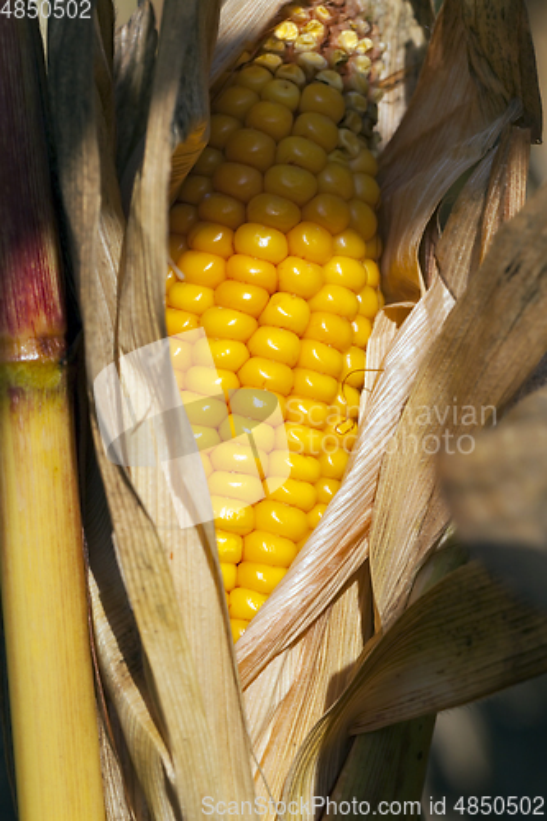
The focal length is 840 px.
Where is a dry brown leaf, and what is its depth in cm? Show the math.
Location: (342, 511)
Edges: (247, 685), (444, 288)
Span in the image = sqrt((444 - 247)^2 + (685 - 288)^2) = 443 px
True span ≈ 7.5 cm
Distance = focal length * true span / span in the image = 840 * 7.5 / 443 = 14.2 cm
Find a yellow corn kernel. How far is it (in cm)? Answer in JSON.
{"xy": [220, 353], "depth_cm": 14.5}
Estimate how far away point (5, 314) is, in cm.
12.6
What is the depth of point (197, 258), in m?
0.149
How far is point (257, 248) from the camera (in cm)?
14.8
